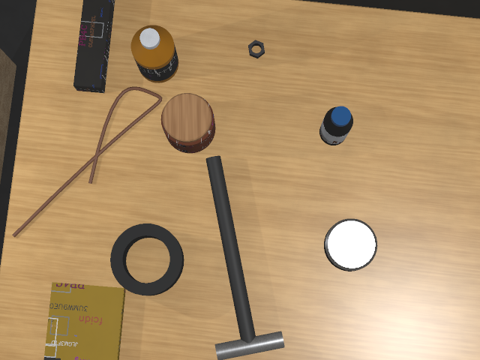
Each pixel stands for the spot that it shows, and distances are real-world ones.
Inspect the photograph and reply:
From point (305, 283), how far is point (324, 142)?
9.34 inches

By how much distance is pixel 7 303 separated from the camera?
1.634m

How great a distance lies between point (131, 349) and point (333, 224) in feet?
1.280

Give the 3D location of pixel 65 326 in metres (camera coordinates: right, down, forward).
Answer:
(-0.282, 0.237, 1.608)

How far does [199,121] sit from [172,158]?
12.6cm

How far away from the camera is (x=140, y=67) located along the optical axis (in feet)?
5.254

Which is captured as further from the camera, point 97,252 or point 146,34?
point 97,252

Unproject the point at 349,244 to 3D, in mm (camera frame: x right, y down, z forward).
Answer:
(178, 105, 1609)

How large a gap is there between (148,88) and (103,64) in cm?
8.7

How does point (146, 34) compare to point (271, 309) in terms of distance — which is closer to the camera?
point (146, 34)

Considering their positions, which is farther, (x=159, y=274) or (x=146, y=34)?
(x=159, y=274)

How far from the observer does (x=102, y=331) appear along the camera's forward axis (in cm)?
160.7

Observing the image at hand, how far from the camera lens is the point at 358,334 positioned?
5.332 ft

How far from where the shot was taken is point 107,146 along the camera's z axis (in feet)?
5.451

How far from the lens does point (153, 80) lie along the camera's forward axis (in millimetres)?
1666

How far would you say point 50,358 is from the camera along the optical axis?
1.602m

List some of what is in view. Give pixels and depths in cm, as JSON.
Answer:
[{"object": "jar", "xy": [188, 123], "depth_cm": 156.3}, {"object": "hammer", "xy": [235, 276], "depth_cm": 161.3}]

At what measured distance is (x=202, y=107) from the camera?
1.566 m
